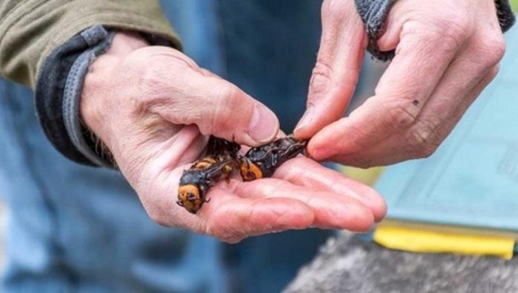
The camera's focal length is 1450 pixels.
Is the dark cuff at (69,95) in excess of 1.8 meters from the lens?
No.
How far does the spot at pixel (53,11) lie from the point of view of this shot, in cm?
84.8 centimeters.
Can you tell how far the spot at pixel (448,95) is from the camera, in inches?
30.6 inches.
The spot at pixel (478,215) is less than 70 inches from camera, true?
Yes.
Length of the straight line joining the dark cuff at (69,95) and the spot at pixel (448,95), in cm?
21.7 centimeters.
